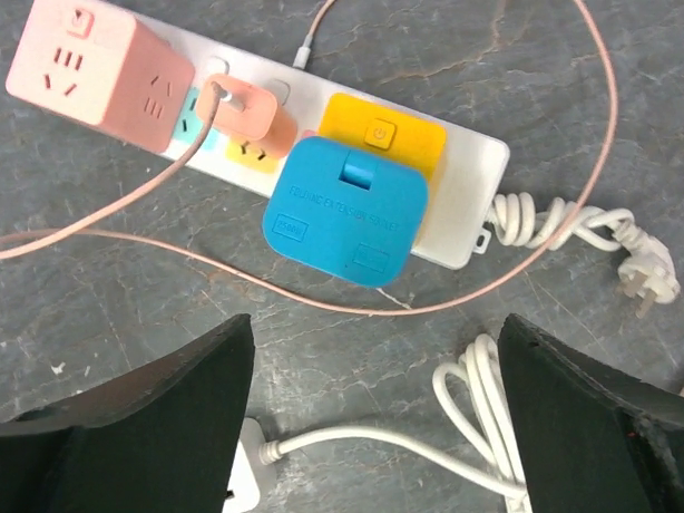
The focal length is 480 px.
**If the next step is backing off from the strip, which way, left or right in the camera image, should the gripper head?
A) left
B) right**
A

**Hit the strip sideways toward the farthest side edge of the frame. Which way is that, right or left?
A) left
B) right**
A

